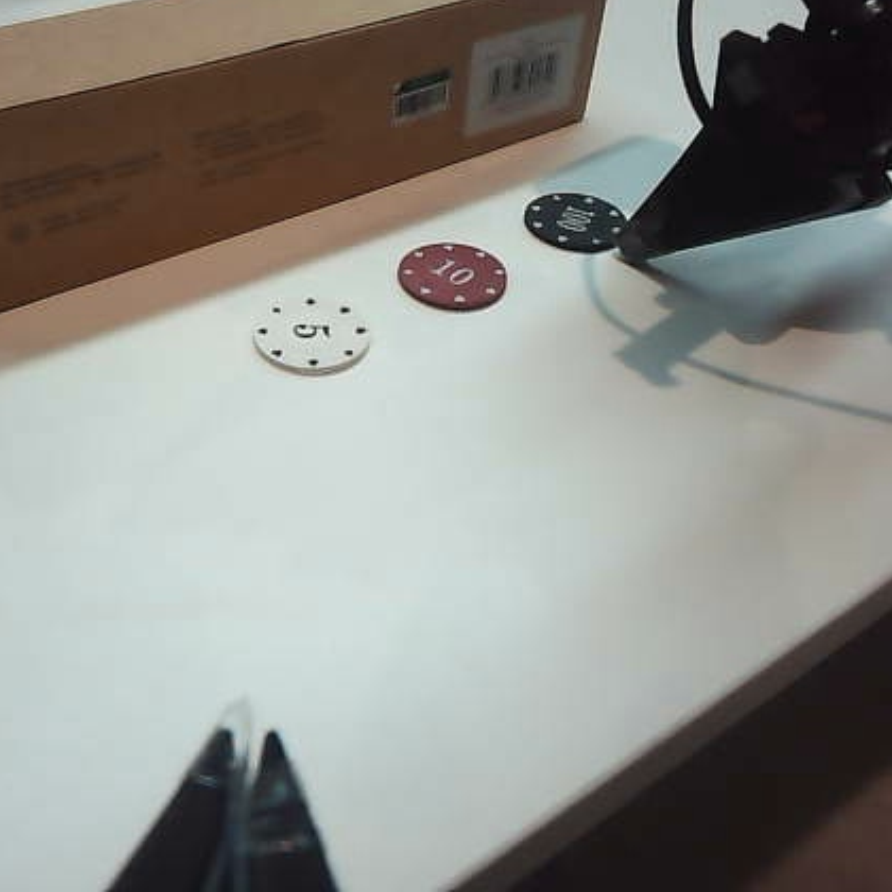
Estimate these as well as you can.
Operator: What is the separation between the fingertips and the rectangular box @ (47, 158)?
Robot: The fingertips are 24.4 cm from the rectangular box.
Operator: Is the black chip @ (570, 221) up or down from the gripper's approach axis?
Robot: Shift down.
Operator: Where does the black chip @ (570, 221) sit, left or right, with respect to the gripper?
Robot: Looks like right.
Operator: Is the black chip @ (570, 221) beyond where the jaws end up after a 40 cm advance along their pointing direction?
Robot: no
